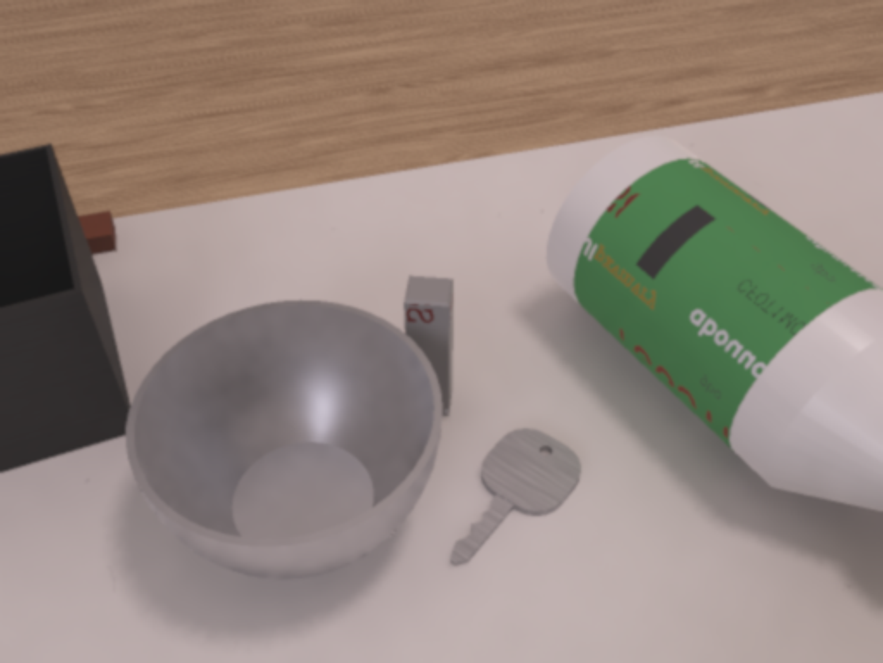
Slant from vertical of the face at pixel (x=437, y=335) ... 0 deg
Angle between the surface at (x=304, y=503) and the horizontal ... 0 deg
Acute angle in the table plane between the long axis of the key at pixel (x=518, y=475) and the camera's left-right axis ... 52 deg
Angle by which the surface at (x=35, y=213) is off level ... 90 deg
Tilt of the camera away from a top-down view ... 44 deg
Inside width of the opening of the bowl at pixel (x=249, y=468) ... 7.9 centimeters
